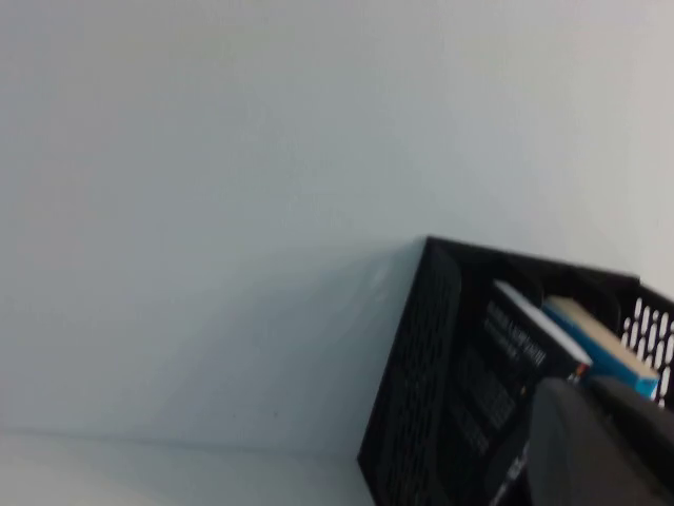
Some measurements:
which is nearer, the spot at pixel <91, 239> or the spot at pixel <601, 132> -> spot at pixel <91, 239>
Which is nearer to the camera, would you say: the spot at pixel <449, 182> or the spot at pixel <185, 95>? -> spot at pixel <185, 95>
Please tell me the depth of the spot at pixel <86, 286> as seen from the camera. Use centimetres. Digits only. -> 55.1
Give an estimate of the distance between the spot at pixel <86, 286> and the spot at pixel <601, 132>. Use centimetres. Digits only. -> 50.1
Figure out the depth difference between the spot at pixel <202, 376> and the closer spot at pixel <530, 382>
Use centimetres. Digits only. -> 13.2
how far is the spot at pixel <449, 182> from the spot at pixel <91, 239> in real life
Use centimetres. Digits only. -> 32.4
Give an estimate of the distance between the spot at pixel <202, 376> and the spot at pixel <530, 382>. Use centimetres. Digits only. -> 30.6
